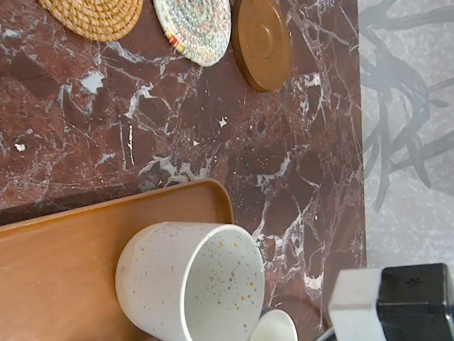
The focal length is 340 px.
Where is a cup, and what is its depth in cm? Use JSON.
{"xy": [209, 258], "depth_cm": 29.1}
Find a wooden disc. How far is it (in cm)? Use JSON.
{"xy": [260, 32], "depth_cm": 41.0}
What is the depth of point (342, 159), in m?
0.595
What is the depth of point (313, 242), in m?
0.529
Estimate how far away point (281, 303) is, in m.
0.467
